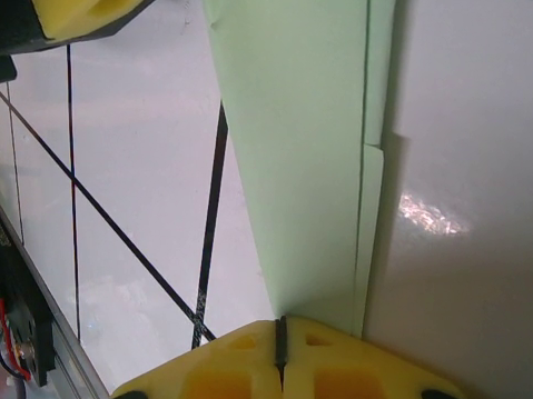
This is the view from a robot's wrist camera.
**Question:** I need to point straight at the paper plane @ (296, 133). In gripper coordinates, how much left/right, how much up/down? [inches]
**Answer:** 0.1 inches right, 1.7 inches up.

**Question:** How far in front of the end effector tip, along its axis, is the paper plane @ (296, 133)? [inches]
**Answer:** Approx. 0.4 inches.

